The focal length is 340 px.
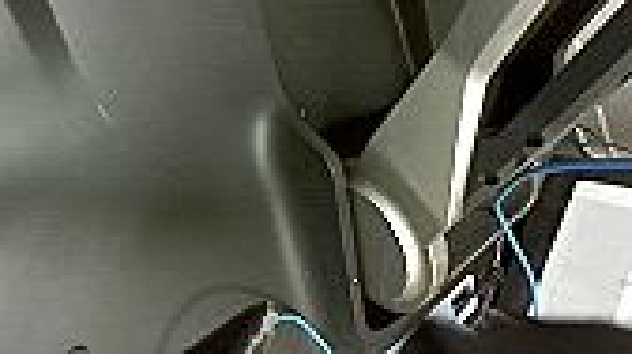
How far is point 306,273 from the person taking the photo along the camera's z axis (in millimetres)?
272

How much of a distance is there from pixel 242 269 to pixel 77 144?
0.13 meters

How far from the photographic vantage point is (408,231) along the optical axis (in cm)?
21.8

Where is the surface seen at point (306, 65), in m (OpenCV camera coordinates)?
(-0.004, -0.105, 0.293)

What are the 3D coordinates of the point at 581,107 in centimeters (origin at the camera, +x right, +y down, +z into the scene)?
(12.4, -3.7, 15.4)

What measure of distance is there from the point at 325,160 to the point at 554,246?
1.09 m

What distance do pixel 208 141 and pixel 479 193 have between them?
17.1 centimetres

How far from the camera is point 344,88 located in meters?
0.32

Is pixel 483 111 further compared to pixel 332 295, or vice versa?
pixel 332 295

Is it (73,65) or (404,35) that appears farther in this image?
(404,35)

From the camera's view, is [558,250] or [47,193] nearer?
[47,193]

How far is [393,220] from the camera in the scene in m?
0.22

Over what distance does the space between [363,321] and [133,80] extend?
0.802 ft

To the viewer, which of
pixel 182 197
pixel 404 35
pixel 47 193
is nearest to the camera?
pixel 47 193

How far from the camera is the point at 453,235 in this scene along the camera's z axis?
0.23m

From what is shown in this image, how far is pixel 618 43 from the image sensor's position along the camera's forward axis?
0.454 ft

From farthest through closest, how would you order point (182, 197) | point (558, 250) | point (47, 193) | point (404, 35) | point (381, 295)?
point (558, 250) → point (404, 35) → point (381, 295) → point (182, 197) → point (47, 193)

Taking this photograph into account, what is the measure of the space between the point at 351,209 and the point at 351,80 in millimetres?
141

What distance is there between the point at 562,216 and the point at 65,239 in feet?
4.05

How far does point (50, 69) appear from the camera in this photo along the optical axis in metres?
0.17

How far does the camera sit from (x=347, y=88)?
0.32 meters

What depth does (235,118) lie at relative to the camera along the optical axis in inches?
9.11

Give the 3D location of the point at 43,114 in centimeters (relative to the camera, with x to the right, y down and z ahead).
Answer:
(-13.7, -3.7, 17.1)
